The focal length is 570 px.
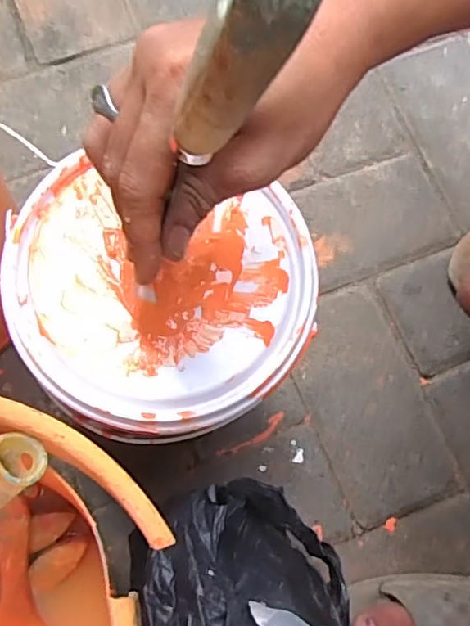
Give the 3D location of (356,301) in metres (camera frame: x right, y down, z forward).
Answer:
(0.111, -0.008, 0.541)

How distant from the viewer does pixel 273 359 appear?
317 millimetres

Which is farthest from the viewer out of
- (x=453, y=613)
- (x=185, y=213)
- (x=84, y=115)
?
(x=84, y=115)

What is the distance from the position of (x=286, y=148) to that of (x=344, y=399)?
0.312 m

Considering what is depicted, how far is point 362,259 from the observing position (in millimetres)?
557

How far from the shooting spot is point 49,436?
0.261m

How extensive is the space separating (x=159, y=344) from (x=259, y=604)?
0.245 metres

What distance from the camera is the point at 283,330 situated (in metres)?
0.323

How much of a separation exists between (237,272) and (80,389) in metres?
0.111

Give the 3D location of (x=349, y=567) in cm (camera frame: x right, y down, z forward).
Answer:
(9.5, 21.4, 46.6)

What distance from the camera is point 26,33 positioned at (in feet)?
1.950

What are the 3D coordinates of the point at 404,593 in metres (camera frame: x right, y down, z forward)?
(0.133, 0.222, 0.440)

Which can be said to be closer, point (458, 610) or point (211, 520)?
point (211, 520)

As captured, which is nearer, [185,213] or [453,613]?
[185,213]

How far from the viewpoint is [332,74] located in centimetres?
23.0

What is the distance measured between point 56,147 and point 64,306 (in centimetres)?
29.1

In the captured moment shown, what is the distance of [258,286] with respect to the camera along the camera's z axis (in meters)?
0.331

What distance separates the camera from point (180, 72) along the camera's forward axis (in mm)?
210

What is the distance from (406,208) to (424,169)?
0.161 feet

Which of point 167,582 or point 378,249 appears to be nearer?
point 167,582

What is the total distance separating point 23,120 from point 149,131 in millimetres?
395

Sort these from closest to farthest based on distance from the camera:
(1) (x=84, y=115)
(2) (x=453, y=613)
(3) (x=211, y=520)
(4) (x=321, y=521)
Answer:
(3) (x=211, y=520) → (2) (x=453, y=613) → (4) (x=321, y=521) → (1) (x=84, y=115)

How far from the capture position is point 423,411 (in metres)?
0.521
